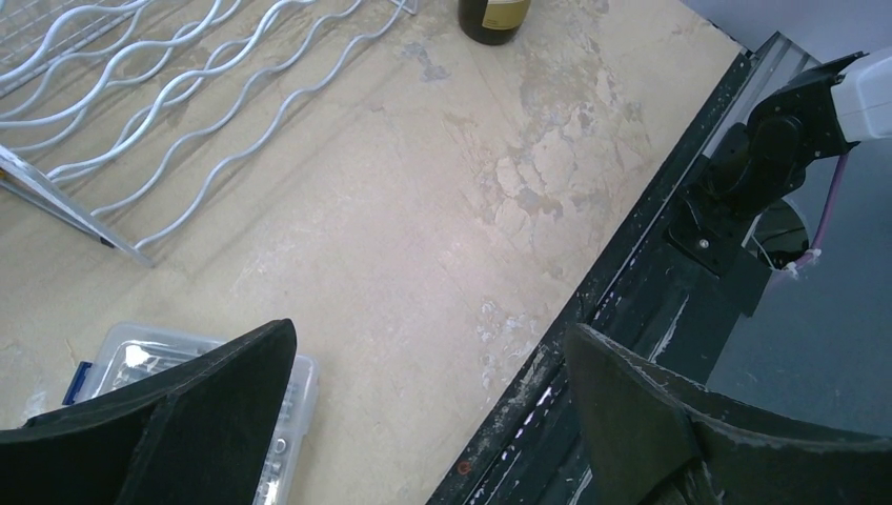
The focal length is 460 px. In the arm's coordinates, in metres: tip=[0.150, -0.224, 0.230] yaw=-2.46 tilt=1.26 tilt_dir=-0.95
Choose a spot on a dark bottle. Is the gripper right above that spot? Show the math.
Dark bottle: pixel (493, 34)
Going straight down, the gripper lands at: (388, 401)
Gap right in the image ≈ 0.090 m
Gap up in the image ≈ 0.380 m
Image right, in the arm's axes = (cos(yaw), sin(yaw)) = (cos(-2.46), sin(-2.46)) = (-0.777, -0.630)
Image up, in the arm's axes = (-sin(yaw), cos(yaw)) = (0.630, -0.777)
Move = gap right × image right + gap up × image up = 0.090 × (-0.777, -0.630) + 0.380 × (0.630, -0.777) = (0.169, -0.352) m
New position = tip + move = (0.150, -0.224) + (0.169, -0.352) = (0.319, -0.576) m
Distance to move = √(0.169² + (-0.352)²) = 0.390 m
Lined up (within 0.02 m)? 0.390 ≥ 0.02, so no
